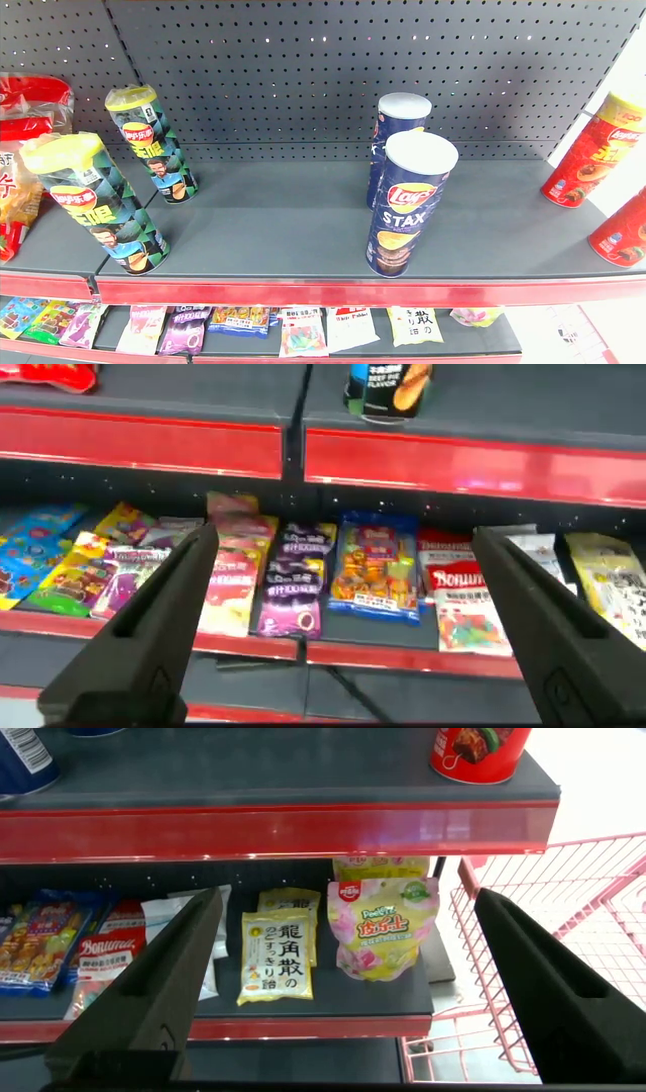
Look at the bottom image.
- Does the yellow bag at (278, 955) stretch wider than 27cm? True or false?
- False.
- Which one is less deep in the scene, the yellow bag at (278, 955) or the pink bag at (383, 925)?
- The pink bag.
